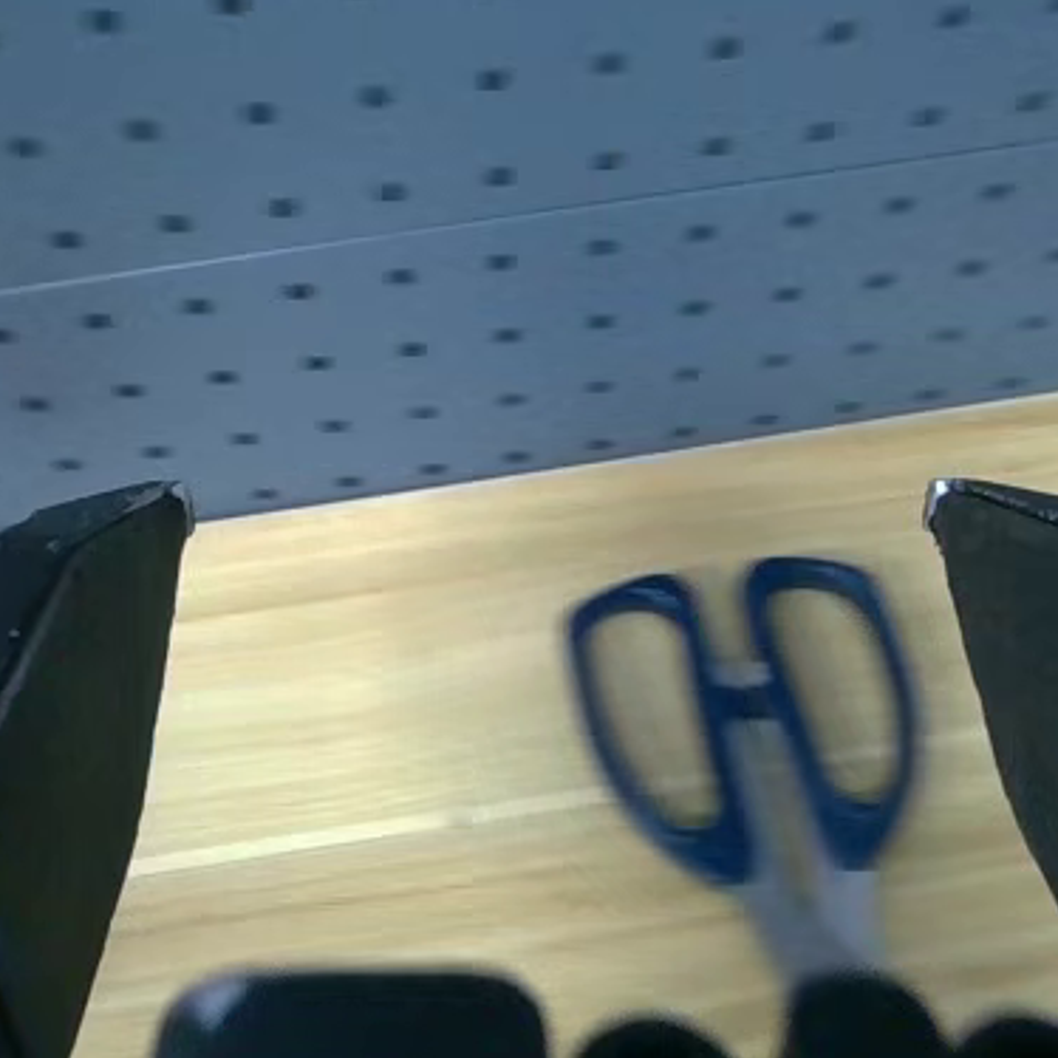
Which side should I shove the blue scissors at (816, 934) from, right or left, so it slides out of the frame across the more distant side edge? Right.
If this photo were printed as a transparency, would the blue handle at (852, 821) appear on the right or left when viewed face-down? Left.
